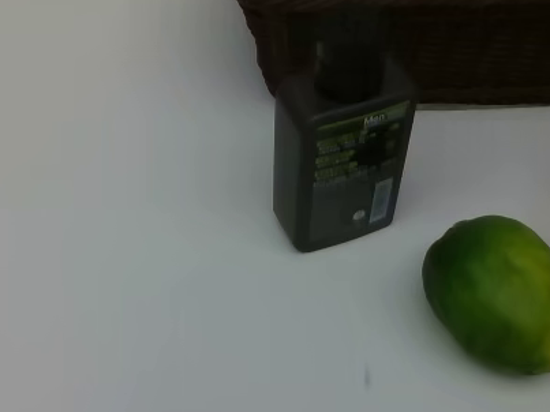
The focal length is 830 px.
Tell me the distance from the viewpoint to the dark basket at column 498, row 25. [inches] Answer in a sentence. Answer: Looking through the camera, the dark basket at column 498, row 25 is about 16.1 inches away.
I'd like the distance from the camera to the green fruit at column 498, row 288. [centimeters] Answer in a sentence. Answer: In camera coordinates, the green fruit at column 498, row 288 has a depth of 32.9 centimeters.
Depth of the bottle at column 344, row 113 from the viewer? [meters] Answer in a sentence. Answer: The range from the camera to the bottle at column 344, row 113 is 0.329 meters.
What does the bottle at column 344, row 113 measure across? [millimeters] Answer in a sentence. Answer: In reality, the bottle at column 344, row 113 is 56 millimeters wide.
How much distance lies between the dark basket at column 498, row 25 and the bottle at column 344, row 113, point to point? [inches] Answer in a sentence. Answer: The segment joining the dark basket at column 498, row 25 and the bottle at column 344, row 113 has a length of 5.1 inches.
